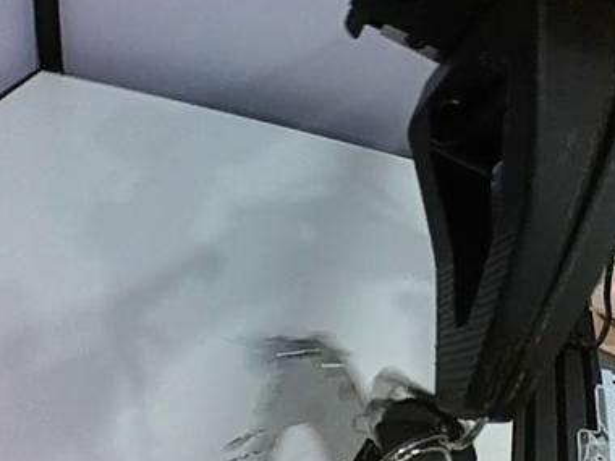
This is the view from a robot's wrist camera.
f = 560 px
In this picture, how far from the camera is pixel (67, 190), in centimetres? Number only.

56.8

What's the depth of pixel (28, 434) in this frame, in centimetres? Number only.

35.8

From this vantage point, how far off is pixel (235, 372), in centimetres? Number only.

43.0

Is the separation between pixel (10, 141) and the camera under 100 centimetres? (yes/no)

yes

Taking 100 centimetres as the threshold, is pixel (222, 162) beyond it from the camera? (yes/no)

no

